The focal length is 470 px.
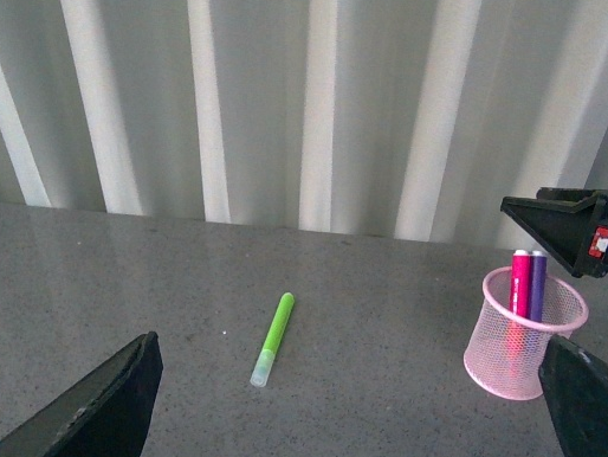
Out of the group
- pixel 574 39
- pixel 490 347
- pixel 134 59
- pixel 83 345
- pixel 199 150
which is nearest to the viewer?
pixel 490 347

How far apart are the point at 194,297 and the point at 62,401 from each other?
49.4 centimetres

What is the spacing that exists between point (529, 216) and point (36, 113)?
64.9 cm

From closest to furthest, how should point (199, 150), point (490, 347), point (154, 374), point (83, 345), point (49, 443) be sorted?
point (49, 443) → point (154, 374) → point (490, 347) → point (83, 345) → point (199, 150)

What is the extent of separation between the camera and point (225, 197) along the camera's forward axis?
0.686 meters

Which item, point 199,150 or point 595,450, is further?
point 199,150

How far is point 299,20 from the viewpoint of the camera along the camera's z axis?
582 millimetres

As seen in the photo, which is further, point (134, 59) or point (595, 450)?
point (134, 59)

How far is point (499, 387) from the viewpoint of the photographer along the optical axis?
0.443 m

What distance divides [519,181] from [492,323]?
12.44 inches

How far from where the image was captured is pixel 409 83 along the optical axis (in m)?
0.613

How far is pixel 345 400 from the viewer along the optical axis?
43.0 cm

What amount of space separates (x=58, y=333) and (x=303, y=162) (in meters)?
0.374

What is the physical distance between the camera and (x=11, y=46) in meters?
0.617

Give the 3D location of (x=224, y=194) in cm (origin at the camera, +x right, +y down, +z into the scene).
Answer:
(-11.5, -4.8, 68.5)

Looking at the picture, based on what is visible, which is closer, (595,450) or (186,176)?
(595,450)

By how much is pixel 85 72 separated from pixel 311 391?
0.485 meters

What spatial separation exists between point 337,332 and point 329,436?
0.446ft

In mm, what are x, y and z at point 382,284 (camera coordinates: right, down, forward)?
(100, 72, 601)

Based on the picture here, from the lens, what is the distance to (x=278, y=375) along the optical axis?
453mm

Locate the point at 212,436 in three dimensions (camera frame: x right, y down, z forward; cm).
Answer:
(-7.7, 17.5, 38.9)

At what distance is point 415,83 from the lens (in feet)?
1.992

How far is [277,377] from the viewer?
1.481 ft
